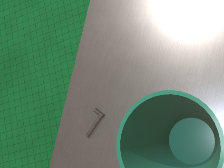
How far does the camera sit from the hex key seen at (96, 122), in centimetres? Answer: Approximately 34.9 cm
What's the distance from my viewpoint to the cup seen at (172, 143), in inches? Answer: Approximately 12.2 in
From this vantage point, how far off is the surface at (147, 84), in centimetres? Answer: Approximately 33.6 cm
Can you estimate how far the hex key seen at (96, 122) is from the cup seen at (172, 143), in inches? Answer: Approximately 3.6 in
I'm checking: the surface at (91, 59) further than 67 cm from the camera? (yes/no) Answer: No
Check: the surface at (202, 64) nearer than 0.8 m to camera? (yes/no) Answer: Yes
